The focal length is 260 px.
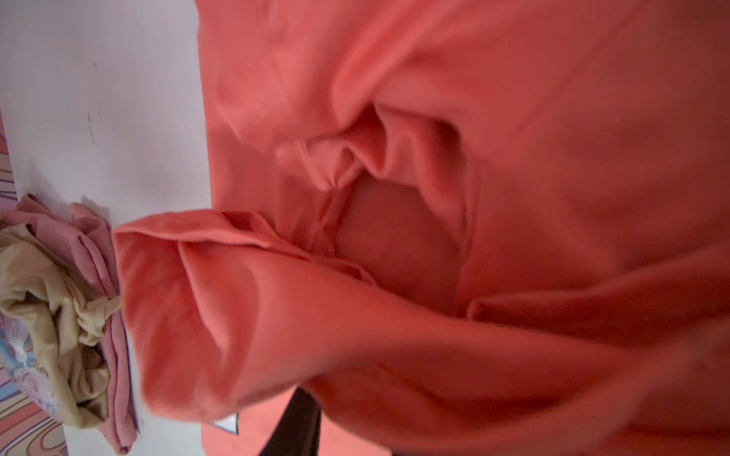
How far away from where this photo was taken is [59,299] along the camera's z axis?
0.690 ft

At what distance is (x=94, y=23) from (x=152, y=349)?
24.8 centimetres

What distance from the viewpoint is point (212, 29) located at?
4.52 inches

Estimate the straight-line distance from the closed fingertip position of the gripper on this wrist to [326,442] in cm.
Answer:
4.5

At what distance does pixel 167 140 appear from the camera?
6.55 inches

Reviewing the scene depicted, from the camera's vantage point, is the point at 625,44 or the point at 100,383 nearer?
the point at 625,44

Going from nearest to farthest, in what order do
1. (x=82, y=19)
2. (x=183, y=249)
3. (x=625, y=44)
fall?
1. (x=625, y=44)
2. (x=183, y=249)
3. (x=82, y=19)

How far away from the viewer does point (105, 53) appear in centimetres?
19.2

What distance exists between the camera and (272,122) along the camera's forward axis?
0.204ft

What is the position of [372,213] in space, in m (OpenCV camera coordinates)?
(0.007, -0.004, 0.093)

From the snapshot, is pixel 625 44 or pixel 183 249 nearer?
pixel 625 44

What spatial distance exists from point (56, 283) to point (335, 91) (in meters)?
0.29

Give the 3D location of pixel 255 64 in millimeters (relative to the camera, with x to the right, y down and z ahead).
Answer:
(-23, -36, 61)

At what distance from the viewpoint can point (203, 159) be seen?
15.0 cm

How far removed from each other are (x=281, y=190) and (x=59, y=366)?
280 millimetres

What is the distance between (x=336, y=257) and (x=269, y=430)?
3.73 inches

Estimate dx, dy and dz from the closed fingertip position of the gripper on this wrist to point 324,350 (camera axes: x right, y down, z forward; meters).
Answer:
(-0.006, -0.020, -0.027)

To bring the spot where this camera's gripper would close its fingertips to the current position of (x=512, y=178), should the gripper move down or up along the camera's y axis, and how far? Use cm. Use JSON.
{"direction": "up", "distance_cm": 6.1}

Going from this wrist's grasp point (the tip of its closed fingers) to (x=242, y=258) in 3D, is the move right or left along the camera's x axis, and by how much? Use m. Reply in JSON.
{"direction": "left", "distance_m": 0.038}

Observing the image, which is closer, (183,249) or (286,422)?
(286,422)

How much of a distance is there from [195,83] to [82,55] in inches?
6.40

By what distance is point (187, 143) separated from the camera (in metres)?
0.16

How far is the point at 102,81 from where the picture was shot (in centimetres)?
20.0

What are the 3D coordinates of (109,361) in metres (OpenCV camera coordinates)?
(-0.233, 0.121, 0.244)

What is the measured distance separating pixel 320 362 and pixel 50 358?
296 mm

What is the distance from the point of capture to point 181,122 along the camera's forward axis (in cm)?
15.6

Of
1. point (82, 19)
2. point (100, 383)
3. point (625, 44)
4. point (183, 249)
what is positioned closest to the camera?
point (625, 44)
